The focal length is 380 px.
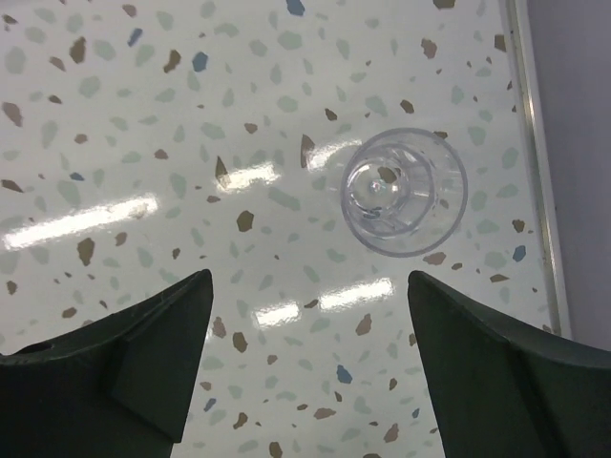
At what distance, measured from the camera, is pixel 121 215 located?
321 millimetres

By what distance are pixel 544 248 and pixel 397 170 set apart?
0.535 feet

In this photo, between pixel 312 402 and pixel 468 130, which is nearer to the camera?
pixel 468 130

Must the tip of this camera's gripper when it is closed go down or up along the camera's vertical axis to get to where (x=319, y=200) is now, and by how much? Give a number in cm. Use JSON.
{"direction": "up", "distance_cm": 4.8}

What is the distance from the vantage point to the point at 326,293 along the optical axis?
1.128 feet

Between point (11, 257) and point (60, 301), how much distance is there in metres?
0.054

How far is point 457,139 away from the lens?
32.7 centimetres

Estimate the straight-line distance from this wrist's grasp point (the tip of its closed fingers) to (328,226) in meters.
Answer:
0.186

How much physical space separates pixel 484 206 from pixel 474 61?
0.125 metres

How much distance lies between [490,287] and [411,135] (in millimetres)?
161

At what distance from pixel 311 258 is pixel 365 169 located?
0.091m

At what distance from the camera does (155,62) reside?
302 millimetres

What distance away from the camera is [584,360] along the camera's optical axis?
6.1 centimetres

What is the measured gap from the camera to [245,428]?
0.362m

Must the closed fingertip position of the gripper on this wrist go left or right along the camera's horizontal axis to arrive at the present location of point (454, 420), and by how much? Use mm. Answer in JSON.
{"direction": "right", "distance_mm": 40}

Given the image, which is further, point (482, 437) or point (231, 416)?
point (231, 416)

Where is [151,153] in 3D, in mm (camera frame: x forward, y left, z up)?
(314, 136, 69)

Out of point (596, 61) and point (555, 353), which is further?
point (596, 61)

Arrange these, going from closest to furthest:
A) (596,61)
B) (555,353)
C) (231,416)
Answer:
(555,353)
(596,61)
(231,416)

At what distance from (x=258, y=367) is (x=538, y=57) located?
397mm

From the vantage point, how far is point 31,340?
33.4 cm

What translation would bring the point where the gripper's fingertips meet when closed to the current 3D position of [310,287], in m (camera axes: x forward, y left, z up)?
(0.192, 0.001, -0.030)

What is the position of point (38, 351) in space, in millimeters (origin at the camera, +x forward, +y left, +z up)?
(71, 53, -22)

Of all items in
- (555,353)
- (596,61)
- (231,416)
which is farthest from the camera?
(231,416)

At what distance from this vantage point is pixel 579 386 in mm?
54

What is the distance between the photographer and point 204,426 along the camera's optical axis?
359 mm

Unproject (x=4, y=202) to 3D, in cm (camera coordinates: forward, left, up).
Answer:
(31.3, 26.1, 2.7)
